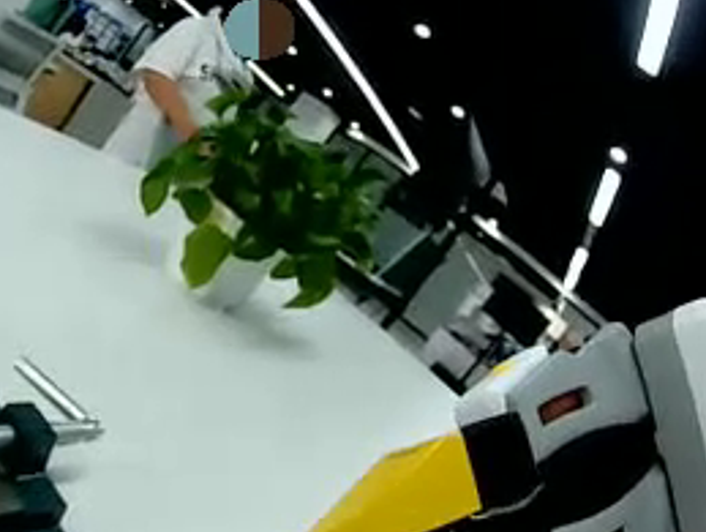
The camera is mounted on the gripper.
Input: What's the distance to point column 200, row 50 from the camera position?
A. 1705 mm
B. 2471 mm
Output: A
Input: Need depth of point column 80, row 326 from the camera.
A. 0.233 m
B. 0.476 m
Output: B
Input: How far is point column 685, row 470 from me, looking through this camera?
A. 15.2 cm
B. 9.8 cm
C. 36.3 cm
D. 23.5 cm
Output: A
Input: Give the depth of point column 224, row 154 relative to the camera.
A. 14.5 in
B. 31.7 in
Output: B
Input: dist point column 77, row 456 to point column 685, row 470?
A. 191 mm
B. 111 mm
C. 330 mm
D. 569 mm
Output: C
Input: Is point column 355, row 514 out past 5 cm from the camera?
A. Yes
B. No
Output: A
